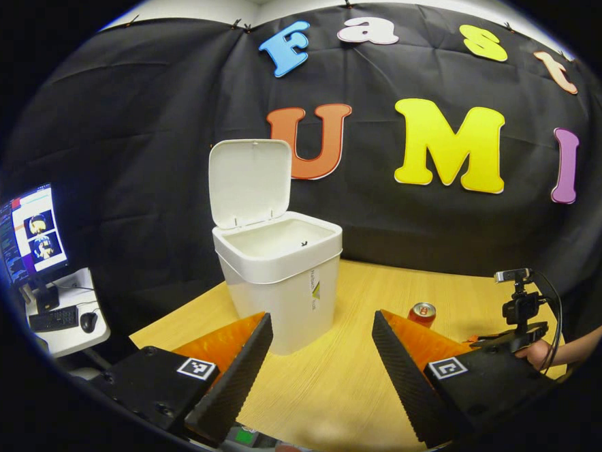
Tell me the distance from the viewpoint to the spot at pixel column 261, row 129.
I'd estimate 728 millimetres.

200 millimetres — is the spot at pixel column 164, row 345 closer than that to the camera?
no

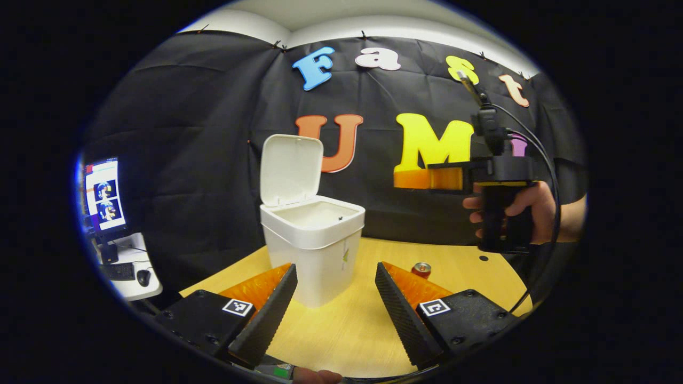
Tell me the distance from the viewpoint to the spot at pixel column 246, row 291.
I'd estimate 85 millimetres.

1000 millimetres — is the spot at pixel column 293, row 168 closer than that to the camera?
yes

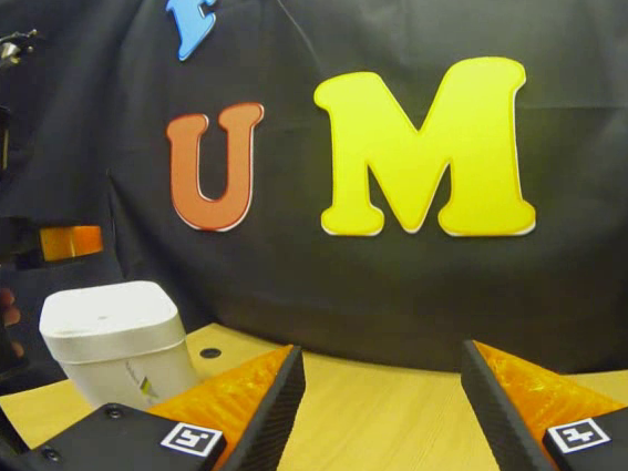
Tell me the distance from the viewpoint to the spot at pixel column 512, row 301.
I'd estimate 483 millimetres.

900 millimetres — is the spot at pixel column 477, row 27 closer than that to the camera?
yes

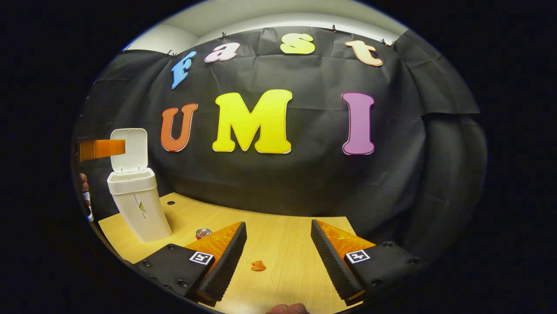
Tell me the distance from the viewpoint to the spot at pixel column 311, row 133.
I'd estimate 510 millimetres.

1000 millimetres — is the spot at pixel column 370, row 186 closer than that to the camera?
yes

